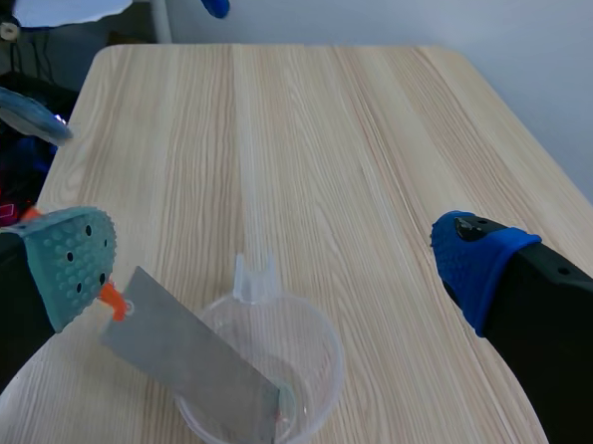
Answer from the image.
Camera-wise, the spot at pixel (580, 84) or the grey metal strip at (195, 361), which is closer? grey metal strip at (195, 361)
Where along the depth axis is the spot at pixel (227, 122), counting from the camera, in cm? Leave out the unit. 49.6
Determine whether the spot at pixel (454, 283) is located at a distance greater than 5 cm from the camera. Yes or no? yes
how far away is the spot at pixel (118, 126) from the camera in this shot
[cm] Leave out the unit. 47.8
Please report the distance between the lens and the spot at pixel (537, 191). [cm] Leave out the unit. 44.4
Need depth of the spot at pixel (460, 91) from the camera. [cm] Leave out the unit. 57.7
